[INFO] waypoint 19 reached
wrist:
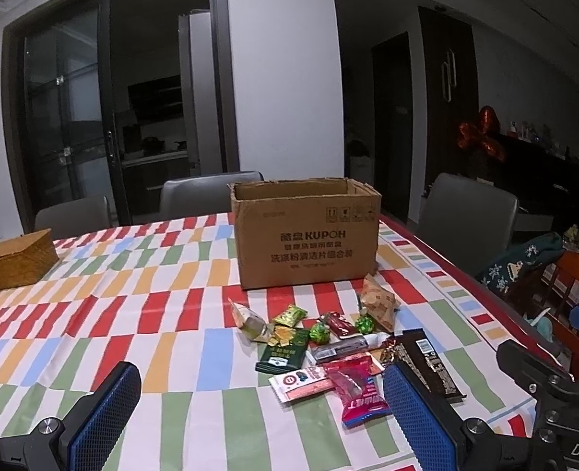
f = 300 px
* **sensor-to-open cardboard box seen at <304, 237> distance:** 448 mm
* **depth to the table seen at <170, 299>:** 443 mm
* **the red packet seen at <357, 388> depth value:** 247 mm
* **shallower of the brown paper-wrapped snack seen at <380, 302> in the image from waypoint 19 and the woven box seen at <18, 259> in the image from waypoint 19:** the brown paper-wrapped snack
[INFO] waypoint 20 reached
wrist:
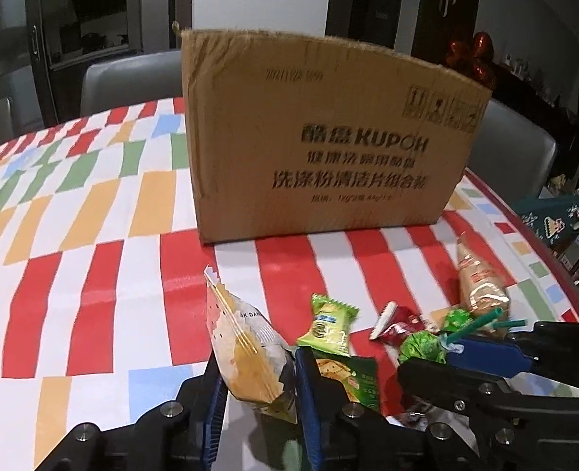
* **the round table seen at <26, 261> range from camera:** 181 mm
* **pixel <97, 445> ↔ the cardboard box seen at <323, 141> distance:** 188 mm
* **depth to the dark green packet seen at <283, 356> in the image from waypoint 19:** 313 mm
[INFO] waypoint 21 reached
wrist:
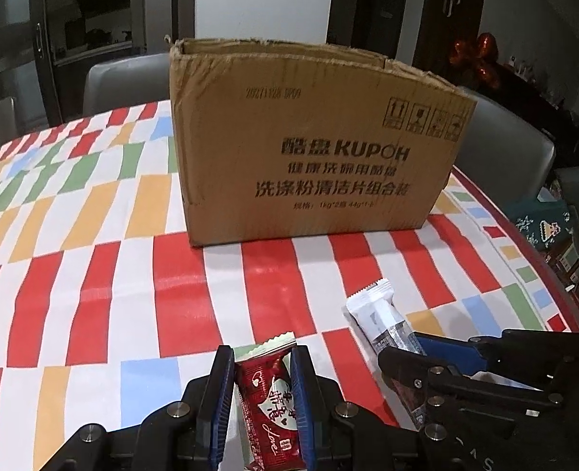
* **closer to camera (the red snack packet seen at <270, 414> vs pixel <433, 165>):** the red snack packet seen at <270, 414>
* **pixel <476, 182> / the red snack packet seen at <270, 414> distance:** 792 mm
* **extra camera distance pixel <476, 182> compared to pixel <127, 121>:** 211 mm
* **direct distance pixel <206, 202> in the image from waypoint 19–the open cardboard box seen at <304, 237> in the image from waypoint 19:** 614 mm
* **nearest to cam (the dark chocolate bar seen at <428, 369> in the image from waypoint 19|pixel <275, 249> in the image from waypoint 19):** the dark chocolate bar seen at <428, 369> in the image from waypoint 19
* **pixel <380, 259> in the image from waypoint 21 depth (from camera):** 248 mm
